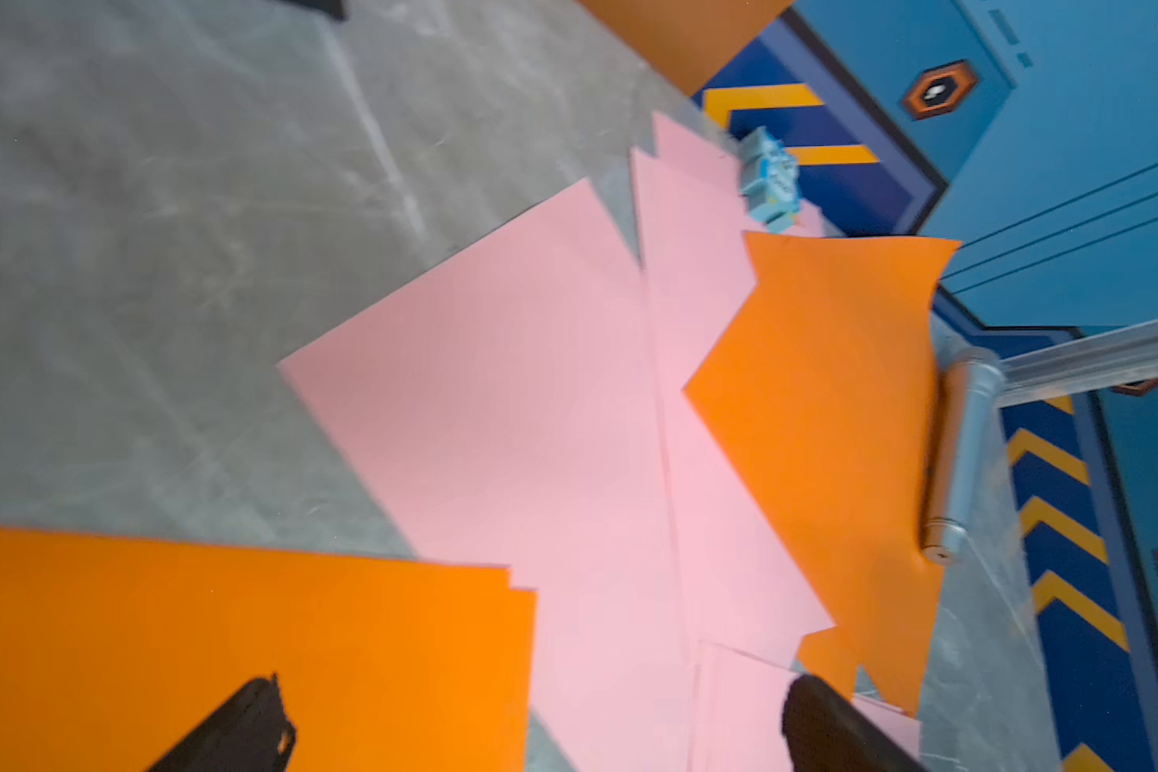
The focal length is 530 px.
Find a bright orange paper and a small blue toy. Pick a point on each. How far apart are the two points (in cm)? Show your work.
Bright orange paper: pixel (812, 388), depth ≈ 40.4 cm
Small blue toy: pixel (770, 169), depth ≈ 40.9 cm
Gap in the image plane ≈ 16.2 cm
Depth gap = 40.9 - 40.4 = 0.5 cm
Total distance = √(gap in the image plane² + depth gap²) = √(16.2² + 0.5²) = 16.2 cm
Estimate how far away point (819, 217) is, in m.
0.478
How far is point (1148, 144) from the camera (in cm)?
40.6
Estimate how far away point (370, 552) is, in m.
0.202
